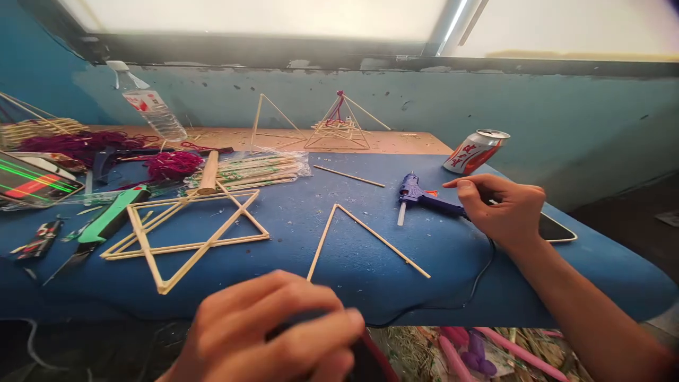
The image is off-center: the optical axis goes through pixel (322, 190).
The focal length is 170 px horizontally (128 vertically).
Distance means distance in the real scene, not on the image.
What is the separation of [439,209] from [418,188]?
59mm

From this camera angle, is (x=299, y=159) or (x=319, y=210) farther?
(x=299, y=159)

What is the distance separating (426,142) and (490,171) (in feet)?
0.702

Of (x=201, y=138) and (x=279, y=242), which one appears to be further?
(x=201, y=138)

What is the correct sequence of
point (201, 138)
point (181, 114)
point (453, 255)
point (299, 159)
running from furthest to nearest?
point (181, 114)
point (201, 138)
point (299, 159)
point (453, 255)

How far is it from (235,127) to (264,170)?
1.396ft

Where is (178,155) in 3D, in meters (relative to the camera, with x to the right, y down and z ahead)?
(-0.290, -0.095, 0.339)

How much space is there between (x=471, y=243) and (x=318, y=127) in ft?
1.512

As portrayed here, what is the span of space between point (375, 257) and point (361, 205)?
0.114 m

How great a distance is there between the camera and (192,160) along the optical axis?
1.135ft

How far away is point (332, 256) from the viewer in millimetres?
223

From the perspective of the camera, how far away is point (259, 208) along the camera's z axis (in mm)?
291

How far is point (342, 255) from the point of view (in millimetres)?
223

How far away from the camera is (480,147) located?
329 mm

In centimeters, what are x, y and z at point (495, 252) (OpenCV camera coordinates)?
(23.2, 10.9, 22.5)

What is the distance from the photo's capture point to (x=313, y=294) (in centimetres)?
10.1

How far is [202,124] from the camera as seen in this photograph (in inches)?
24.41

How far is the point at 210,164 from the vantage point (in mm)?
343

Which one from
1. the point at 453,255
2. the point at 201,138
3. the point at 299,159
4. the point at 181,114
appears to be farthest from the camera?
the point at 181,114

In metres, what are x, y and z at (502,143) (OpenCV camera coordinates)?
(0.339, -0.119, 0.315)

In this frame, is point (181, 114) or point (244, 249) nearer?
point (244, 249)

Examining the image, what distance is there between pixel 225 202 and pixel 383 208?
0.927 feet

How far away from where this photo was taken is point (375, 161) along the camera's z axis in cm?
42.7
